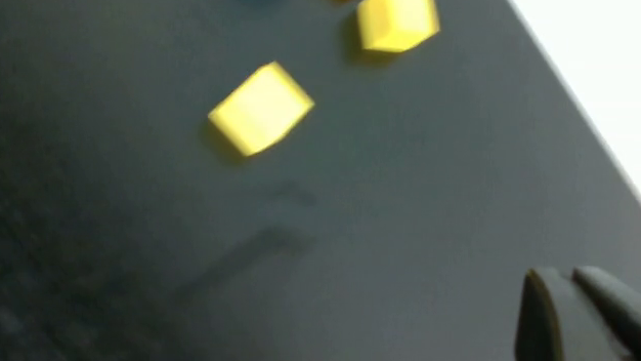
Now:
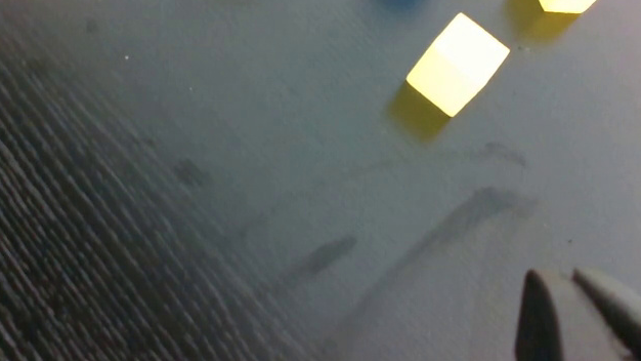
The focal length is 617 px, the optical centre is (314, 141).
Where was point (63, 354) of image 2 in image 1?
out of view
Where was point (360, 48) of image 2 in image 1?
[173, 80]
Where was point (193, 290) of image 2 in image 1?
out of view
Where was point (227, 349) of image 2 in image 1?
out of view
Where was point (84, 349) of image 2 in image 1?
out of view
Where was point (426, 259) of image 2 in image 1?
[196, 296]
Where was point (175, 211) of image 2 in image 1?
out of view
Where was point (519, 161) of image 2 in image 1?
[308, 199]
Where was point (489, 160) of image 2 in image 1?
[280, 198]
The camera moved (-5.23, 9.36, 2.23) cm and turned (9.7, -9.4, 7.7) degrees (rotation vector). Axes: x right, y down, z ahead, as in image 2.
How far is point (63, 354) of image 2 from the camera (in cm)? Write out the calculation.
In image 1: out of view, so can't triangulate
Depth by eye ≈ 24.7 cm
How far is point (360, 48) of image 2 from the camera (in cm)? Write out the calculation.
In image 1: (173, 80)
Lens distortion: small
Corrected for the turn = (173, 80) rotated by (-9.7, 9.4, -7.7) degrees = (277, 197)
Shift in y = 197 − 48 = 149 px
Pixels from centre = 197 − 141 = 56 px
Depth = (focal length × move down − pixels from centre × move ahead) ÷ shift = (617 × 9.36 − 56 × 2.23) ÷ 149 = (5775.12 − 124.88) ÷ 149 = 5650.24 ÷ 149 = 37.9 cm
